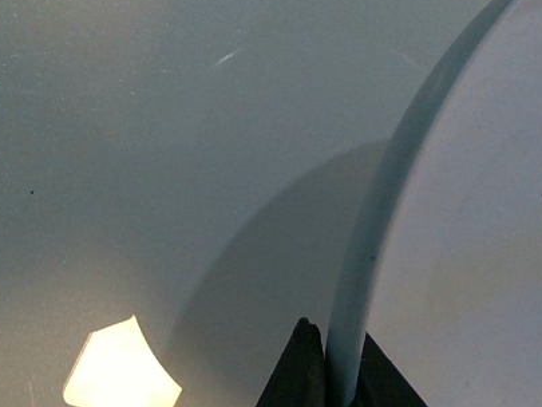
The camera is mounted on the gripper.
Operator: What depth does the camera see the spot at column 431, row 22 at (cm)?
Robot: 19.2 centimetres
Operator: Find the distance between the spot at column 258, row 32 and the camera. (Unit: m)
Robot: 0.161 metres
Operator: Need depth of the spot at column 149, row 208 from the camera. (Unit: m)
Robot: 0.149 metres
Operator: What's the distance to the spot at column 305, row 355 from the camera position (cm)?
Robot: 8.5 centimetres
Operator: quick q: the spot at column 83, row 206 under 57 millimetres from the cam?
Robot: no
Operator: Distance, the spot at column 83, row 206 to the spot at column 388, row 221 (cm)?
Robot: 9.0 centimetres
